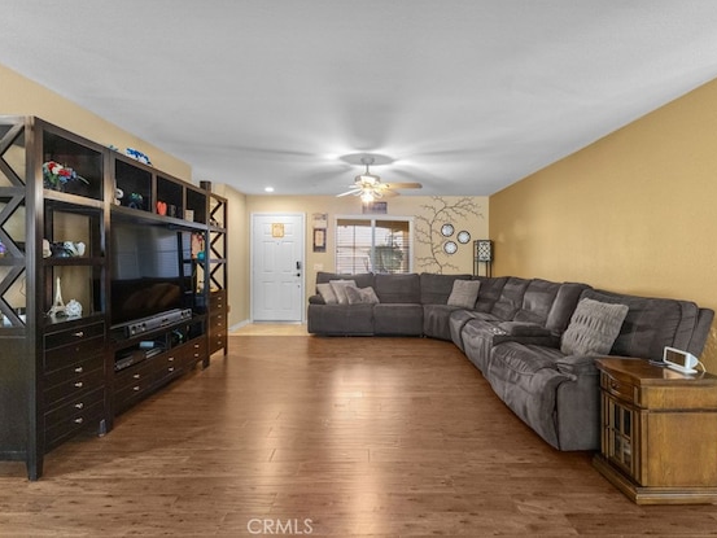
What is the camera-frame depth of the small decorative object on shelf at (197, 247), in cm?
430.1
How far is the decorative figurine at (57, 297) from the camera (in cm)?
248.3
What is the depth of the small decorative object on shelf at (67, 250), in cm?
247.5
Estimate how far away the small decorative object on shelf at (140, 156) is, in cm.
322.2
